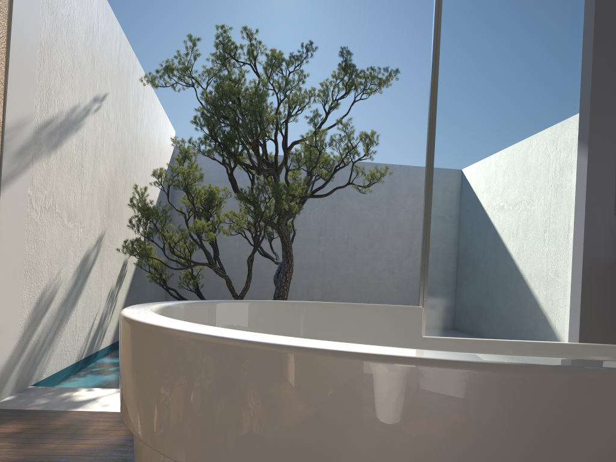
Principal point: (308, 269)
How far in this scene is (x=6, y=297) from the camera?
2914mm

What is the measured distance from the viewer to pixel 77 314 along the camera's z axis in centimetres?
416

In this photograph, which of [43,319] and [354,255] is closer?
[43,319]

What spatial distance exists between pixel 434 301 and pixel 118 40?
386 centimetres

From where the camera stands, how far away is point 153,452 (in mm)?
610

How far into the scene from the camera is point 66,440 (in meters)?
2.32

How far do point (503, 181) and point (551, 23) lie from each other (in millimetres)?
976

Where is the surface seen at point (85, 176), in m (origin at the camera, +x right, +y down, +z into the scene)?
(-1.74, -0.73, 4.17)

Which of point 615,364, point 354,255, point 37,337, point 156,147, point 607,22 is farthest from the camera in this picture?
point 354,255

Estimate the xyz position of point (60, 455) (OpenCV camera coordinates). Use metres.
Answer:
(-0.99, 0.75, 2.13)

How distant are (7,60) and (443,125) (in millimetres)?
2368

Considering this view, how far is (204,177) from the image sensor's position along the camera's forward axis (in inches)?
341

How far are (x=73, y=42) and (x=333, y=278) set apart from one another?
5.82m

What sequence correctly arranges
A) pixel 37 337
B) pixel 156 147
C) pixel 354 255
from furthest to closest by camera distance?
pixel 354 255
pixel 156 147
pixel 37 337

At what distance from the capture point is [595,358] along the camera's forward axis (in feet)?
4.36

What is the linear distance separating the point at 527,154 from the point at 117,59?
3733mm

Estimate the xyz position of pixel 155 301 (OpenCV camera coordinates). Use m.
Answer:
(-2.19, 0.45, 7.66)

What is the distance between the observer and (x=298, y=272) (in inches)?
347

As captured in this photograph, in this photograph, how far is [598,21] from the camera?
3.02m

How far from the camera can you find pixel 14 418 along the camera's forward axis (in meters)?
2.59

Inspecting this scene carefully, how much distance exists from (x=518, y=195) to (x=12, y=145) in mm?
2831

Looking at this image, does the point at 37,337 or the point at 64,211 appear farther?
the point at 64,211
